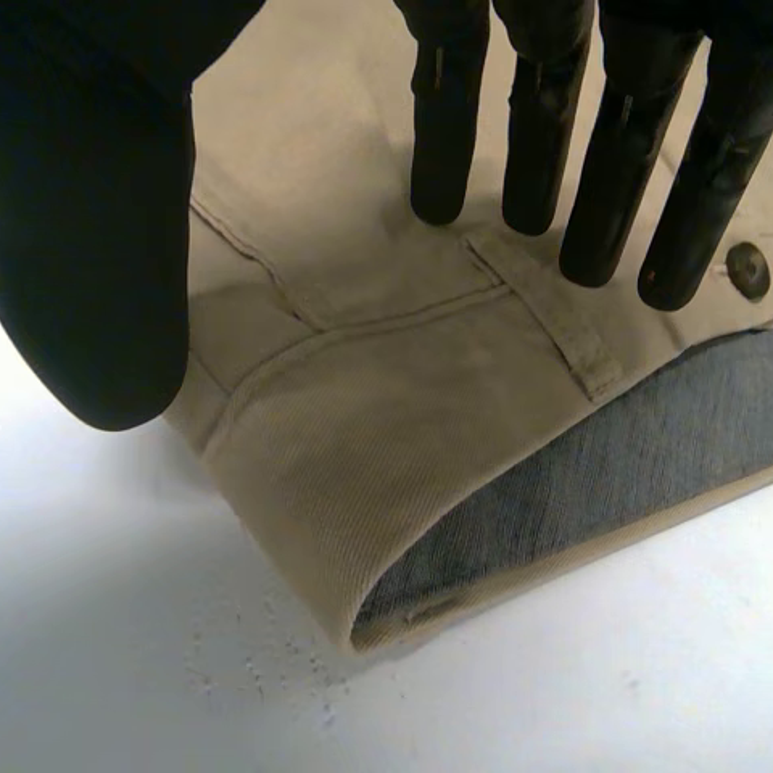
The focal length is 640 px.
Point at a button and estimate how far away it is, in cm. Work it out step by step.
Location: (749, 268)
Edge pixels: (735, 245), (762, 298)
Apparent span = √((762 - 735)² + (298 - 245)²) = 59 px
True span ≈ 1.8 cm
Distance = focal length · true span / apparent span = 640 · 1.8 / 59 = 19.5 cm
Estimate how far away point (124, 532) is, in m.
0.115
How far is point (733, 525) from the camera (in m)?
0.158
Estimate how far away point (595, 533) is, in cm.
13.7
